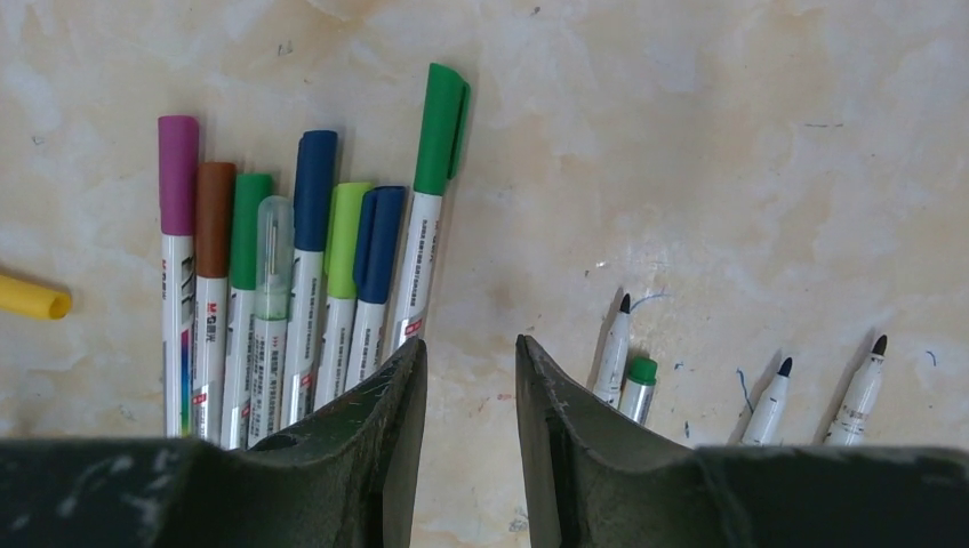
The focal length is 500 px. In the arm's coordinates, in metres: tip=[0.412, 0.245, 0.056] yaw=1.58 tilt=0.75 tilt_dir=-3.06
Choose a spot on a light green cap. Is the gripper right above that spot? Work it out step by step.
Light green cap: at (347, 191)
Spot straight below the gripper: (480, 320)
Error right in the picture ≈ -0.045 m
Error up in the picture ≈ 0.046 m
Picture right, in the arm's axes = (cos(yaw), sin(yaw)) = (cos(1.58), sin(1.58)) = (-0.009, 1.000)
Picture up, in the arm's axes = (-sin(yaw), cos(yaw)) = (-1.000, -0.009)
Move = error right · picture right + error up · picture up = -0.045 · (-0.009, 1.000) + 0.046 · (-1.000, -0.009) = (-0.046, -0.045) m
Target = tip + move = (0.412, 0.245) + (-0.046, -0.045) = (0.366, 0.200) m
Distance to move = √((-0.046)² + (-0.045)²) = 0.064 m
Lined up (within 0.02 m)? 0.064 ≥ 0.02, so no
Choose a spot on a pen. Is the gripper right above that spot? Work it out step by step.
Pen: at (449, 90)
Spot straight below the gripper: (480, 320)
Error right in the picture ≈ -0.009 m
Error up in the picture ≈ 0.079 m
Picture right, in the arm's axes = (cos(yaw), sin(yaw)) = (cos(1.58), sin(1.58)) = (-0.009, 1.000)
Picture up, in the arm's axes = (-sin(yaw), cos(yaw)) = (-1.000, -0.009)
Move = error right · picture right + error up · picture up = -0.009 · (-0.009, 1.000) + 0.079 · (-1.000, -0.009) = (-0.079, -0.010) m
Target = tip + move = (0.412, 0.245) + (-0.079, -0.010) = (0.333, 0.235) m
Distance to move = √((-0.079)² + (-0.010)²) = 0.080 m
Lined up (within 0.02 m)? 0.080 ≥ 0.02, so no
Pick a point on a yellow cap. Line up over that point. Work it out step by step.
Yellow cap: at (29, 299)
Spot straight below the gripper: (480, 320)
Error right in the picture ≈ -0.169 m
Error up in the picture ≈ 0.008 m
Picture right, in the arm's axes = (cos(yaw), sin(yaw)) = (cos(1.58), sin(1.58)) = (-0.009, 1.000)
Picture up, in the arm's axes = (-sin(yaw), cos(yaw)) = (-1.000, -0.009)
Move = error right · picture right + error up · picture up = -0.169 · (-0.009, 1.000) + 0.008 · (-1.000, -0.009) = (-0.006, -0.169) m
Target = tip + move = (0.412, 0.245) + (-0.006, -0.169) = (0.406, 0.076) m
Distance to move = √((-0.006)² + (-0.169)²) = 0.169 m
Lined up to begin with (within 0.02 m)? 0.169 ≥ 0.02, so no
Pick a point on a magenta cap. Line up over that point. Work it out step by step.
Magenta cap: at (176, 126)
Spot straight below the gripper: (480, 320)
Error right in the picture ≈ -0.103 m
Error up in the picture ≈ 0.069 m
Picture right, in the arm's axes = (cos(yaw), sin(yaw)) = (cos(1.58), sin(1.58)) = (-0.009, 1.000)
Picture up, in the arm's axes = (-sin(yaw), cos(yaw)) = (-1.000, -0.009)
Move = error right · picture right + error up · picture up = -0.103 · (-0.009, 1.000) + 0.069 · (-1.000, -0.009) = (-0.068, -0.104) m
Target = tip + move = (0.412, 0.245) + (-0.068, -0.104) = (0.344, 0.141) m
Distance to move = √((-0.068)² + (-0.104)²) = 0.124 m
Lined up to begin with (within 0.02 m)? 0.124 ≥ 0.02, so no
